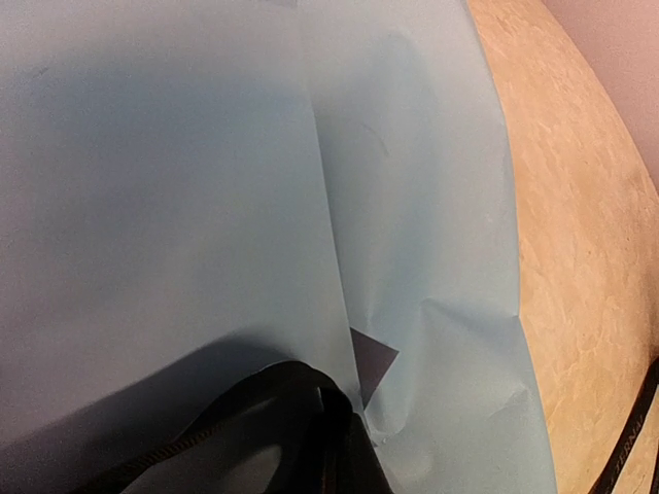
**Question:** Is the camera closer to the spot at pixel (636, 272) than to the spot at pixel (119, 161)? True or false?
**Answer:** false

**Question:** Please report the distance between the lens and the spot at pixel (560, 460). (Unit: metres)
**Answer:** 0.131

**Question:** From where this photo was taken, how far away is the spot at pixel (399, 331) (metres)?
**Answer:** 0.115

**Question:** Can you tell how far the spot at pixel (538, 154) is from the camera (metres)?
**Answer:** 0.188

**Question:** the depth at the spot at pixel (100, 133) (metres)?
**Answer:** 0.093

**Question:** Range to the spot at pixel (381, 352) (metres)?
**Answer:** 0.111

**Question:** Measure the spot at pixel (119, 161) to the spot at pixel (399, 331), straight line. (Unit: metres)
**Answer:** 0.102

